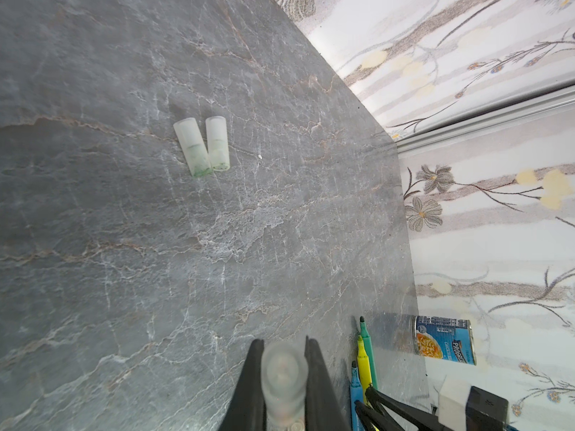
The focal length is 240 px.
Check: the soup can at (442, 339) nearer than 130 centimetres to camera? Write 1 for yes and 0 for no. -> 1
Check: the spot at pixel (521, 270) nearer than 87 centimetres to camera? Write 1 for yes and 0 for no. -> 1
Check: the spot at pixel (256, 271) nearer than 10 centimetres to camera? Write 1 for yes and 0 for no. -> 0
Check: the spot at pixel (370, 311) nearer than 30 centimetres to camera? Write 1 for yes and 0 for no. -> 0
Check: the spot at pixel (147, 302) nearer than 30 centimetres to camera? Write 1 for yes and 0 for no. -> 1
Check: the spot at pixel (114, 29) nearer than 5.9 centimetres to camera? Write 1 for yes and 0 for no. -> 0
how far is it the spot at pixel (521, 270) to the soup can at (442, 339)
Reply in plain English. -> Straight-line distance, the spot at pixel (521, 270) to the soup can at (442, 339): 27.9 centimetres.
